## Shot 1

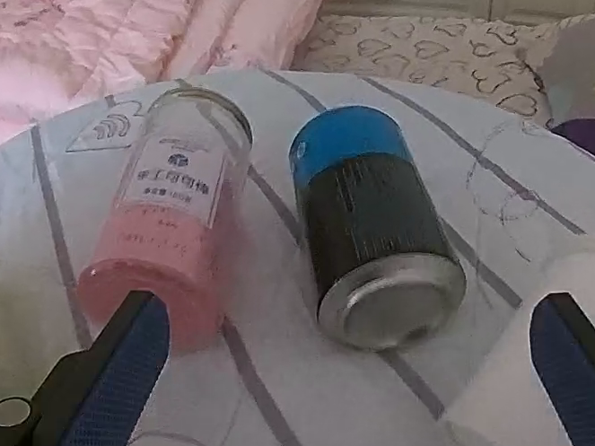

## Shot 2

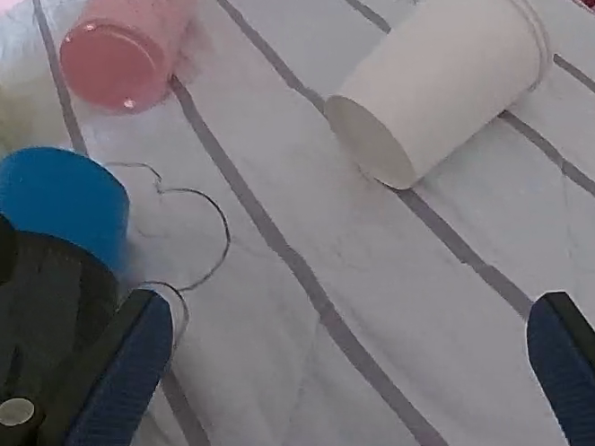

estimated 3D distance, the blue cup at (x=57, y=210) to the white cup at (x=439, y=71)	157 mm
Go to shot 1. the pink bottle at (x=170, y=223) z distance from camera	224 mm
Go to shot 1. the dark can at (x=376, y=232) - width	59 mm
